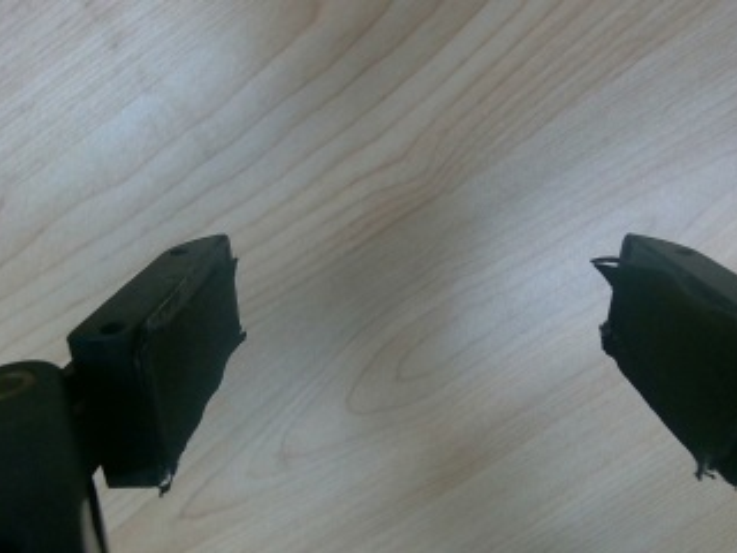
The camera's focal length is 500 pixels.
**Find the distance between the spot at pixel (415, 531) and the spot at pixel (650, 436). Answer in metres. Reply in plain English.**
Best guess: 0.093 metres.

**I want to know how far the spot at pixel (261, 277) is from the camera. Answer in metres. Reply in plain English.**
Depth: 0.177 metres.

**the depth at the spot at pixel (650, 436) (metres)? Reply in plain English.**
It's about 0.177 metres away.

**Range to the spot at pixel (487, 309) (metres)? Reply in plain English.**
0.174 metres.

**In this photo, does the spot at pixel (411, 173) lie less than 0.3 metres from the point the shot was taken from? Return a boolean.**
true

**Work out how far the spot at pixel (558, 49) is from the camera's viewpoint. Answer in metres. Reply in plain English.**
Maybe 0.163 metres.

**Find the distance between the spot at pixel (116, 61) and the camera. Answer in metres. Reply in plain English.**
I'd estimate 0.170 metres.

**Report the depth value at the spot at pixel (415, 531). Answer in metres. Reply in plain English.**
About 0.185 metres from the camera.

